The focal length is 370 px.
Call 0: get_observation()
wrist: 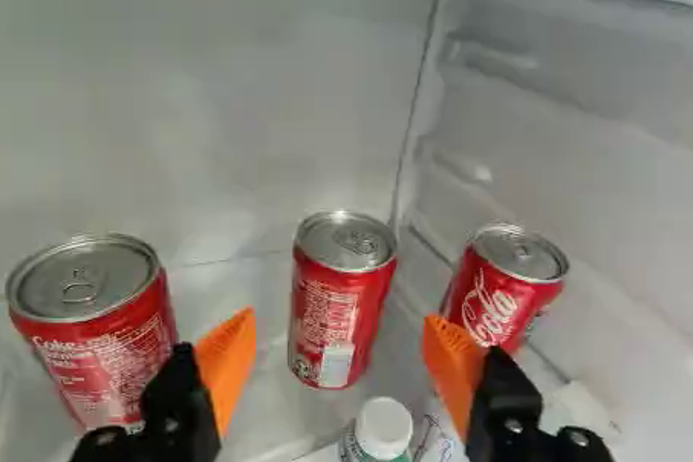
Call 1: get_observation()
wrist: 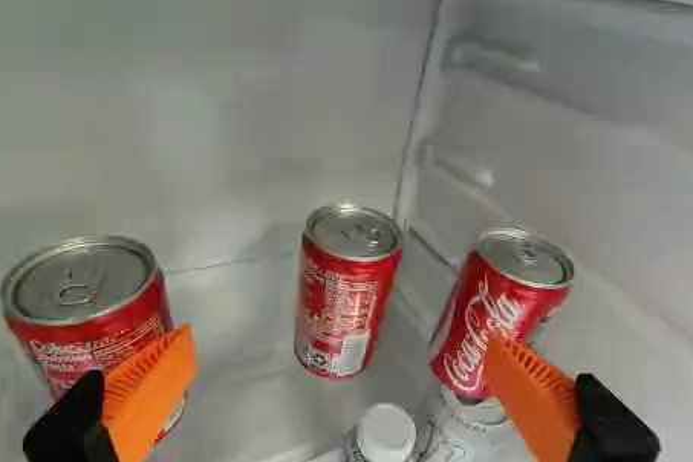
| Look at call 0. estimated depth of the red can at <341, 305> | 18.9 cm |
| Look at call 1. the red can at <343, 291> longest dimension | 10.4 cm |
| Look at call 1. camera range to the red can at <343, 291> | 18.5 cm |
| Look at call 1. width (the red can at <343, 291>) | 4.8 cm |
